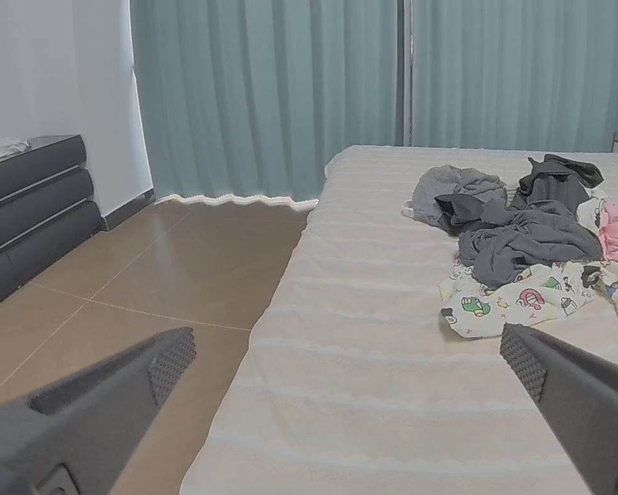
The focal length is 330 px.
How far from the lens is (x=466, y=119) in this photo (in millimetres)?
1500

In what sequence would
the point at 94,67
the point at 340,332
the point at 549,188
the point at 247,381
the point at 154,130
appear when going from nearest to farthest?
the point at 247,381
the point at 340,332
the point at 549,188
the point at 94,67
the point at 154,130

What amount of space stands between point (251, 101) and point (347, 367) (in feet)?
5.387

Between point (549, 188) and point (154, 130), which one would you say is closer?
point (549, 188)

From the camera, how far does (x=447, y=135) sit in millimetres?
1566

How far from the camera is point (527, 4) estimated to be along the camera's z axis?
3.661 ft

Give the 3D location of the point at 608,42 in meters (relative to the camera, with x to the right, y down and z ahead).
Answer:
(1.629, -1.020, 1.090)

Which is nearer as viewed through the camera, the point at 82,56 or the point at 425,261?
the point at 425,261

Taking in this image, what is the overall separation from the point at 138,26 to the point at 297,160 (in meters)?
1.275

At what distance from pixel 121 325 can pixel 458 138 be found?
1.748m

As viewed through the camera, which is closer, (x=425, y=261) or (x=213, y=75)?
(x=425, y=261)

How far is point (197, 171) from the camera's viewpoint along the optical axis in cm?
201.1

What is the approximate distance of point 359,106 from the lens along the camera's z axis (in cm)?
157.5

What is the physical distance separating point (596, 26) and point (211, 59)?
218.1 cm

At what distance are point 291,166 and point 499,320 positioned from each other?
1575mm

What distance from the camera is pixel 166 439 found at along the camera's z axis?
76.7 centimetres

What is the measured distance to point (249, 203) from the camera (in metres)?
2.028

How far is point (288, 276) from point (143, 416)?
0.556 meters

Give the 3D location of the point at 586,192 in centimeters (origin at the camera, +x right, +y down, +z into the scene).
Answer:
(55.4, -8.3, 51.6)

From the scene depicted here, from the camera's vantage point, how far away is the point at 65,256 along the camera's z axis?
150.9cm

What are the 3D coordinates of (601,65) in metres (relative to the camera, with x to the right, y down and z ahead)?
(1.593, -0.906, 1.168)

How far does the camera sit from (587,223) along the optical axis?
0.479 m

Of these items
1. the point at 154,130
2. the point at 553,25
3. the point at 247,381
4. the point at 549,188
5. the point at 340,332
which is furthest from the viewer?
the point at 154,130
